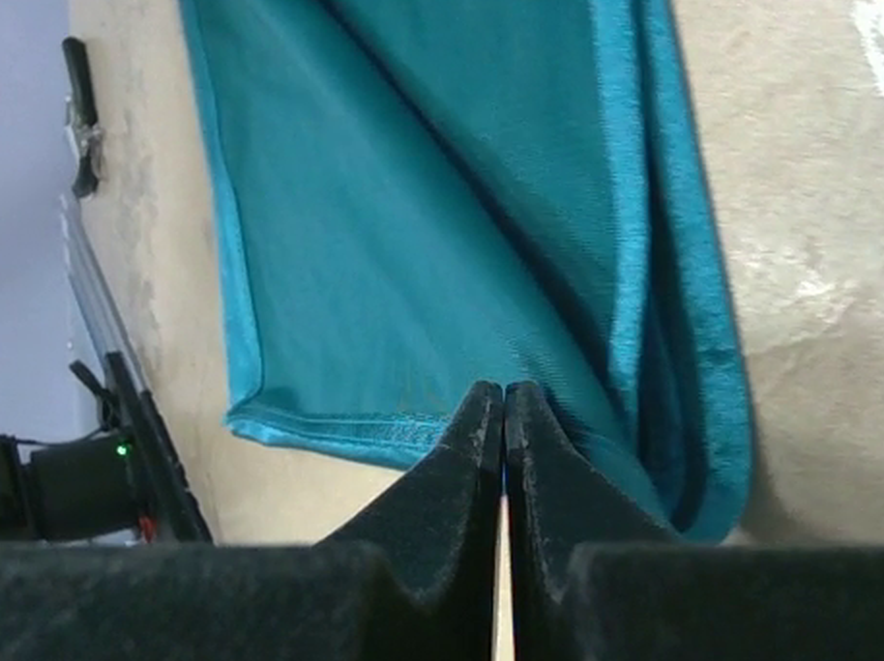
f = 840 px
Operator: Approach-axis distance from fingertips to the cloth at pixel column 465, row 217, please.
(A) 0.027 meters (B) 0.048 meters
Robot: B
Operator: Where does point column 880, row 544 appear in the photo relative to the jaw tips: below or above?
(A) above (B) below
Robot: B
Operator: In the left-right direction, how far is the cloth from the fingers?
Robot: left: 0.009 meters
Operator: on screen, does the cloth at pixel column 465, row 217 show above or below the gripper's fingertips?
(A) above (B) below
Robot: A
